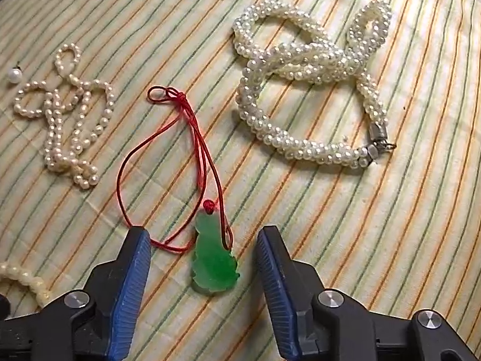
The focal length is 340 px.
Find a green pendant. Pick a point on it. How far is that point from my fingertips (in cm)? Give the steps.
Where the fingertips would meet: pixel (206, 241), depth: about 12.9 cm
Green pendant: pixel (215, 275), depth: about 11.8 cm
Ahead = object depth - fingertip depth = 11.8 - 12.9 = -1.1 cm
Right of the fingertips: about 0.3 cm
Down from the fingertips: about 1.0 cm
Straight-line distance = sqrt(ahead^2 + right^2 + down^2) = sqrt((-1.1)^2 + 0.3^2 + 1.0^2) = 1.5 cm
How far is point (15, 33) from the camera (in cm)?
18.0
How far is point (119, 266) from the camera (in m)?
0.09
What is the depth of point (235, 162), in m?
0.14
